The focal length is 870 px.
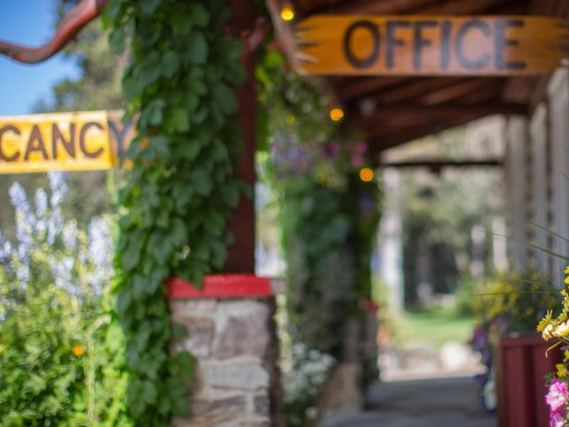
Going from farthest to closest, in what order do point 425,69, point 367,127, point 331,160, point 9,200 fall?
point 367,127, point 331,160, point 9,200, point 425,69

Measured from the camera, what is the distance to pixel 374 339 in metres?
9.37

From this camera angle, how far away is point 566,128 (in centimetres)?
597

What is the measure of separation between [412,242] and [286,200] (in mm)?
19615

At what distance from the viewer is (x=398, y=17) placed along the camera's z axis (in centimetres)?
431

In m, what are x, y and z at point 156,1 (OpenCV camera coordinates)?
(-0.50, -0.83, 3.42)

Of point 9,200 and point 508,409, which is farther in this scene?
point 9,200

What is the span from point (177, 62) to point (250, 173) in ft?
1.84

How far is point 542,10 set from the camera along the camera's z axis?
5857 mm

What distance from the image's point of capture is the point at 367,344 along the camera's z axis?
28.2 ft

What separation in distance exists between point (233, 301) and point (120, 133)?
34.3 inches

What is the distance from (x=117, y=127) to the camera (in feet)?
12.2

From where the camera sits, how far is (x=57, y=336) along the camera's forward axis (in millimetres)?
3661

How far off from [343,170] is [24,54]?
4.25 meters

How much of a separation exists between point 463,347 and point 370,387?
173 inches

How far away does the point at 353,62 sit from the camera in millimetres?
4235

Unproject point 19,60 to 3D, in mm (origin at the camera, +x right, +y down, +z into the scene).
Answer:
(-1152, -667, 3843)

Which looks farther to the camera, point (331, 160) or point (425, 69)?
point (331, 160)

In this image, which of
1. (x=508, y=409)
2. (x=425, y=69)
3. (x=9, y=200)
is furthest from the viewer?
(x=9, y=200)

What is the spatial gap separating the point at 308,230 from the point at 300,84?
1.73m

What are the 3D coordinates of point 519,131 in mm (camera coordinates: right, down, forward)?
(2576, -899, 9360)

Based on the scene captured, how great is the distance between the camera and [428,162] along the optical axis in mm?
11381

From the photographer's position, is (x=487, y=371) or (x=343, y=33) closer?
(x=343, y=33)
